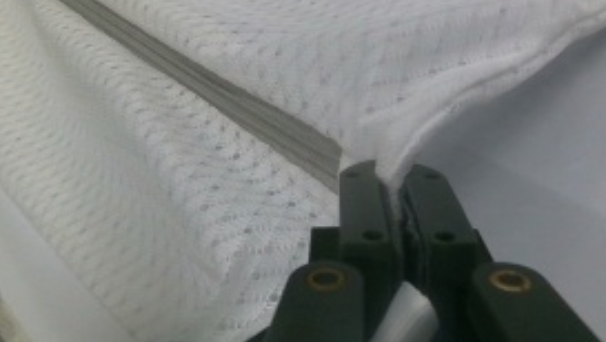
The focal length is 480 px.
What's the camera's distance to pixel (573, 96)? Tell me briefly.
Estimated at 14.2cm.
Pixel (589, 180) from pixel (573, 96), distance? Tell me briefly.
About 2.8cm, straight-line.
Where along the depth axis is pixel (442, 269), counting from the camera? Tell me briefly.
7.6cm.
